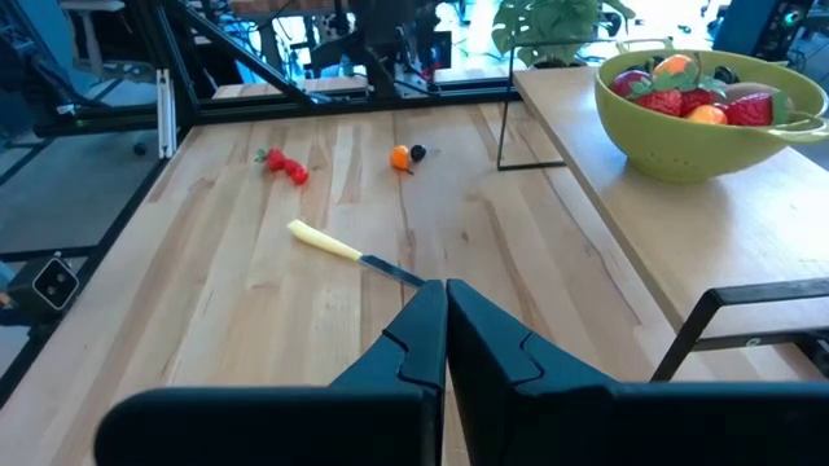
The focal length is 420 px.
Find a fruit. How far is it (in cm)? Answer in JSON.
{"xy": [706, 114], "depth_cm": 28.0}
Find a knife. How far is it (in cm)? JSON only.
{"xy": [308, 234], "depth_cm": 51.3}
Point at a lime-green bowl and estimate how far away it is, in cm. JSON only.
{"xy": [680, 150], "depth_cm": 29.2}
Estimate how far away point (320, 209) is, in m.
0.569
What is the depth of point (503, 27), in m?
0.669
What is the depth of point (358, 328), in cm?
41.9
